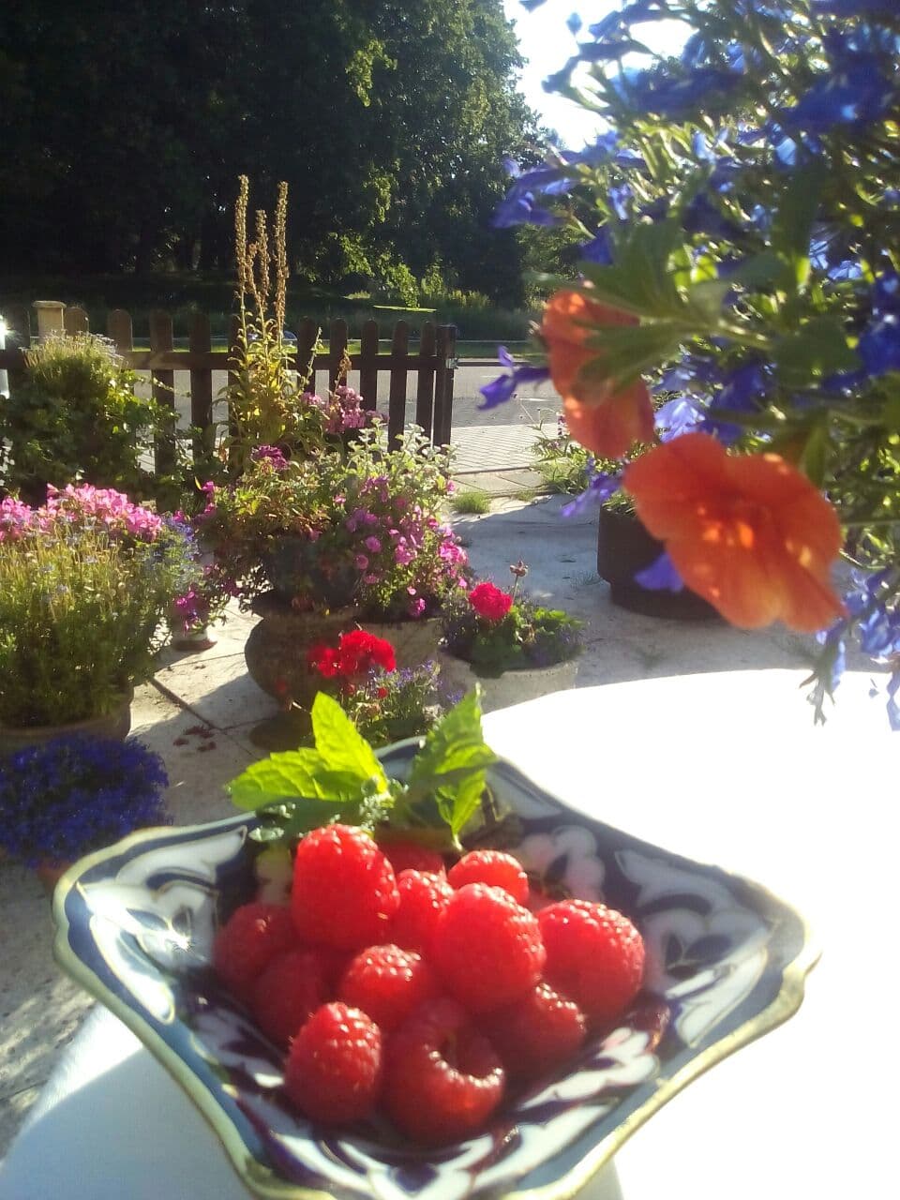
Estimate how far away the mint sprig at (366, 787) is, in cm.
24.2
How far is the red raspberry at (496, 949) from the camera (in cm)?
19.9
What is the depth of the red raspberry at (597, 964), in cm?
20.9
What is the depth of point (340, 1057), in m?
0.182
